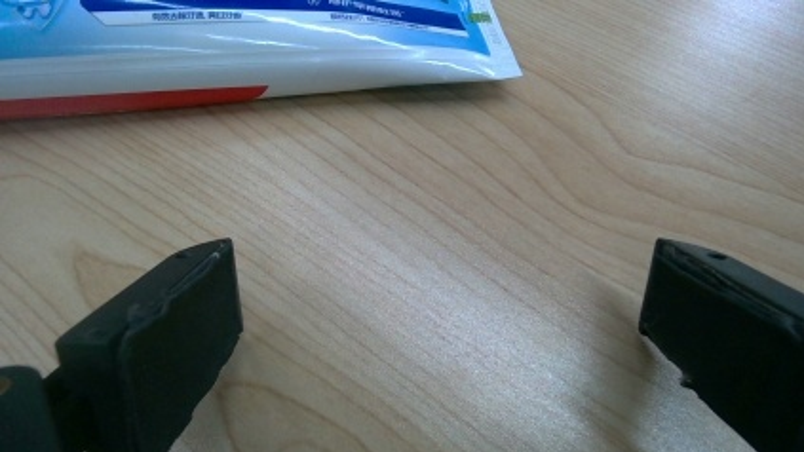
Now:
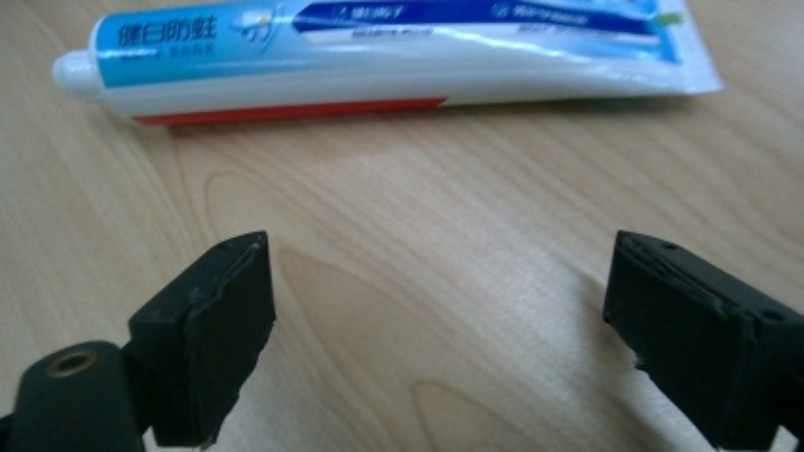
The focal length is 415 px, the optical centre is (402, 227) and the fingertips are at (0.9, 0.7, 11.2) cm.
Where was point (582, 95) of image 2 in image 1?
[401, 82]
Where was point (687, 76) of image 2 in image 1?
[493, 64]
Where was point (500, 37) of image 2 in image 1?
[314, 22]
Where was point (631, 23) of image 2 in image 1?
[443, 18]
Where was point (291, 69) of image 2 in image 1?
[85, 52]
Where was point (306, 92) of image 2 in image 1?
[107, 79]
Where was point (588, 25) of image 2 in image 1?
[401, 18]
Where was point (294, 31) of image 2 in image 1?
[83, 10]
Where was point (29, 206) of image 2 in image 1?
out of view
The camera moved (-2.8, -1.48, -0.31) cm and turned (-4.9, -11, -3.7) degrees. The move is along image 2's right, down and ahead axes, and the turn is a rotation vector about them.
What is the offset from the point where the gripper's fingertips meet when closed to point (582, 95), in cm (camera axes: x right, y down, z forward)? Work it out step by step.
In image 1: (401, 82)
Lens distortion: small
With the camera's turn undone = (401, 82) rotated by (4.9, 11, 3.7) degrees = (494, 40)
Shift in x = 494 − 582 = -88 px
Pixels from centre = 494 − 402 = 92 px
Depth = (focal length × move right − pixels from centre × move ahead) / shift = (415 × (-2.8) − 92 × (-0.31)) / (-88) = (-1162 − (-28.52)) / (-88) = -1133.48 / (-88) = 12.9 cm
Right of the camera = (x − centre x) × depth / focal length = (582 − 402) × 12.9 / 415 = 5.6 cm
Down from the camera = (y − centre y) × depth / focal length = (95 − 227) × 12.9 / 415 = -4.1 cm
Offset = (right, down, depth) − fingertips = (5.6, -4.1, 12.9) − (0.9, 0.7, 11.2) = (4.7, -4.8, 1.7) cm
Between the fingers? no
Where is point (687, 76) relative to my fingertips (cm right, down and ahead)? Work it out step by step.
In image 1: (493, 64)
Lens distortion: small
With the camera's turn undone = (493, 64) rotated by (4.9, 11, 3.7) degrees = (600, 18)
Shift in x = 600 − 687 = -87 px
Pixels from centre = 600 − 402 = 198 px
Depth = (focal length × move right − pixels from centre × move ahead) / shift = (415 × (-2.8) − 198 × (-0.31)) / (-87) = (-1162 − (-61.38)) / (-87) = -1100.62 / (-87) = 12.7 cm
Right of the camera = (x − centre x) × depth / focal length = (687 − 402) × 12.7 / 415 = 8.7 cm
Down from the camera = (y − centre y) × depth / focal length = (76 − 227) × 12.7 / 415 = -4.6 cm
Offset = (right, down, depth) − fingertips = (8.7, -4.6, 12.7) − (0.9, 0.7, 11.2) = (7.8, -5.3, 1.5) cm
Between the fingers? no
